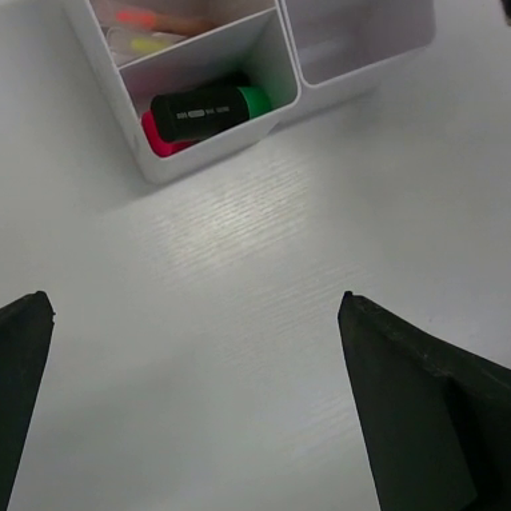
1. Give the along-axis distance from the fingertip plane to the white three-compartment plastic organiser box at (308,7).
21.9 centimeters
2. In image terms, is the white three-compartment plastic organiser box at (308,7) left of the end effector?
No
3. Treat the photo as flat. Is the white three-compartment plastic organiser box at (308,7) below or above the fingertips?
Above
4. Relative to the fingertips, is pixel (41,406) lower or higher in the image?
Lower
